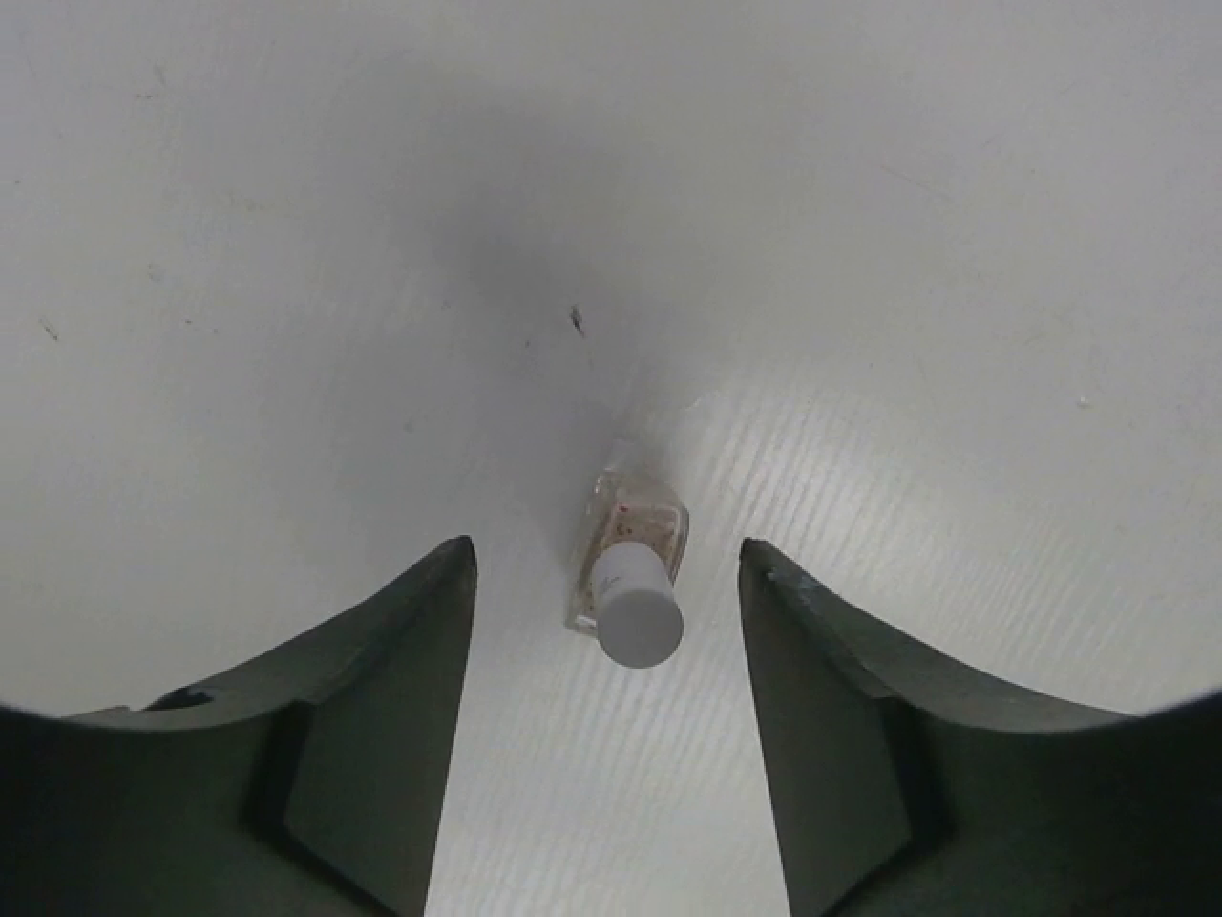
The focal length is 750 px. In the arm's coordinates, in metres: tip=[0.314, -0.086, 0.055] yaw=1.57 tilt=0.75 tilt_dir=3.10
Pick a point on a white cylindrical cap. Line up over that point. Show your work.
White cylindrical cap: at (638, 621)
Going straight down, the gripper lands at: (606, 556)
Offset right in the picture ≈ 0.005 m
Offset up in the picture ≈ -0.008 m
Picture right, in the arm's axes = (cos(yaw), sin(yaw)) = (cos(1.57), sin(1.57)) = (0.001, 1.000)
Picture up, in the arm's axes = (-sin(yaw), cos(yaw)) = (-1.000, 0.001)
Move = offset right · picture right + offset up · picture up = 0.005 · (0.001, 1.000) + (-0.008) · (-1.000, 0.001) = (0.008, 0.005) m
Goal = tip + move = (0.314, -0.086) + (0.008, 0.005) = (0.322, -0.081) m
Length of the move = √(0.008² + 0.005²) = 0.009 m
Already lined up (within 0.02 m)? 0.009 < 0.02, so yes
